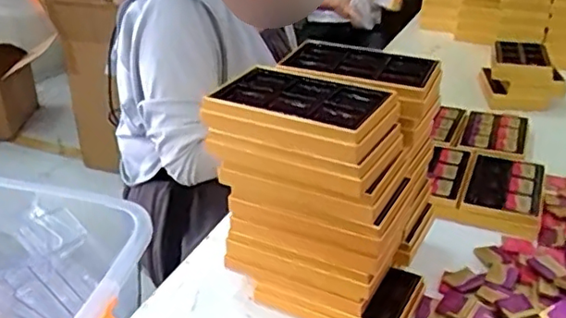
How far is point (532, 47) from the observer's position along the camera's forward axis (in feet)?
4.320

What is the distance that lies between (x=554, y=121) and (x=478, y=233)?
46.9 cm

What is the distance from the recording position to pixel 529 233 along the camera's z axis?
0.814 metres

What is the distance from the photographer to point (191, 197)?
1110 mm

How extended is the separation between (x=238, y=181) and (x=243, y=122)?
0.072 m

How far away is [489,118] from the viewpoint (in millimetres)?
1117

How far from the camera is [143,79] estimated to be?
100.0 centimetres

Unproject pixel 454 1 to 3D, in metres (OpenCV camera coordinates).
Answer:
(0.482, -0.444, 1.734)

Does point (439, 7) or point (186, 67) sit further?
point (439, 7)

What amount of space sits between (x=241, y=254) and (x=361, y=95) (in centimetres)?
21.9

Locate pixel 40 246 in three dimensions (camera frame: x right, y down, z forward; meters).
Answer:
(-0.412, 0.148, 1.008)

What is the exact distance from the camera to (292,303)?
67.4 centimetres

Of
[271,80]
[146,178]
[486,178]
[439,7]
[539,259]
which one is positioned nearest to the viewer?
[271,80]

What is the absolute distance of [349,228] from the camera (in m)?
0.582

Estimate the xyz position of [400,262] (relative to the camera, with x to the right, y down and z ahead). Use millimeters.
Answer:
(139, 123, 715)

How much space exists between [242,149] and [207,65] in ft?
1.433

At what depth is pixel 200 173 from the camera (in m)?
1.012

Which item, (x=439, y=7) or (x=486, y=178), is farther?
(x=439, y=7)

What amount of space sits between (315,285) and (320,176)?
0.484 ft

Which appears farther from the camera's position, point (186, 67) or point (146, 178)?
point (146, 178)

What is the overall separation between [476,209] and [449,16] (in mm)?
1090

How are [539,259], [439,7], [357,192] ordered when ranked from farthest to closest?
[439,7], [539,259], [357,192]

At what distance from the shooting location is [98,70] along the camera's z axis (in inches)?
101.71
